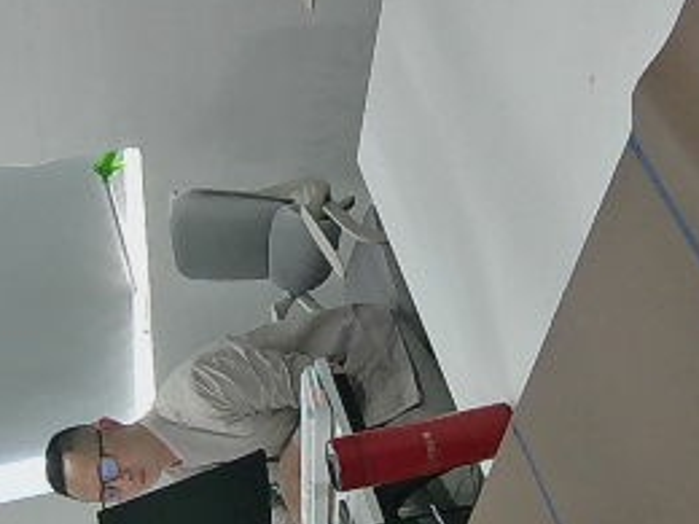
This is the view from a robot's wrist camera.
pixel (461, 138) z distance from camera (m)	1.49
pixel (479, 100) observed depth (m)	1.42
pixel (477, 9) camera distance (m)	1.38
